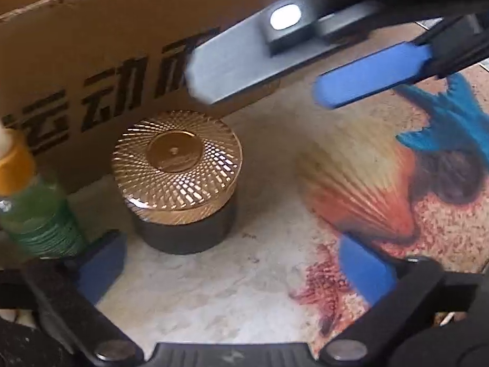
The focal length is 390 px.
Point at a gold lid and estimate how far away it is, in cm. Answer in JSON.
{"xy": [177, 163], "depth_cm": 17.0}
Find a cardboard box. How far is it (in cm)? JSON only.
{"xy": [69, 13], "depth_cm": 14.2}
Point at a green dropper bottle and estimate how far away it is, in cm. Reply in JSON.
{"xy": [31, 208], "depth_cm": 13.9}
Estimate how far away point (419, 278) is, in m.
0.083
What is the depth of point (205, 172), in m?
0.169
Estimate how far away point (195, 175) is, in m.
0.167
